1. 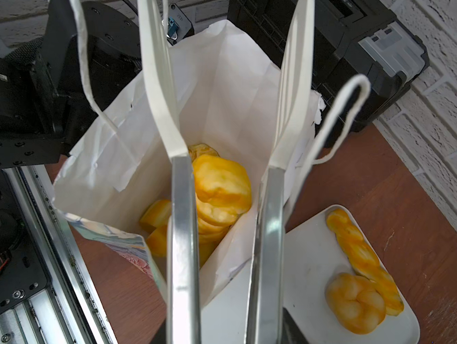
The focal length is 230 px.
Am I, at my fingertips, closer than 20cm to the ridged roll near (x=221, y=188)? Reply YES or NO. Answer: YES
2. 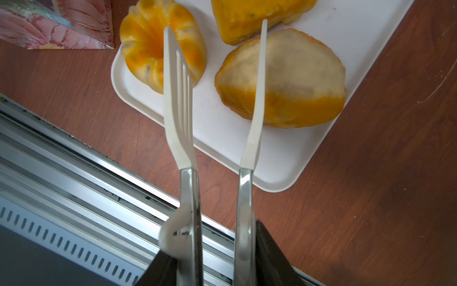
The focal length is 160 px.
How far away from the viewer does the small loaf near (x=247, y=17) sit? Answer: ~15.4cm
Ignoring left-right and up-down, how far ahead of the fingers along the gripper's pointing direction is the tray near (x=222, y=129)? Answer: ~13.3cm
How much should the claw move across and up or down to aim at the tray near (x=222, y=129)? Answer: right by 0.2cm, then up by 0.5cm
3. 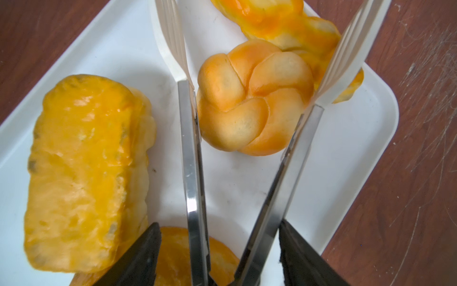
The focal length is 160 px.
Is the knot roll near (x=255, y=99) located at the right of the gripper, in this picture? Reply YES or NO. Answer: YES
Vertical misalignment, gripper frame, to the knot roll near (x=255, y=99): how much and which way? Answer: up by 6.0cm
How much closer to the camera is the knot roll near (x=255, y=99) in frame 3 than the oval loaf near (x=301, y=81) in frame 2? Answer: 2.9cm
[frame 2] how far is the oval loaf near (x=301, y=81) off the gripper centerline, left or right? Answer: right by 7.3cm
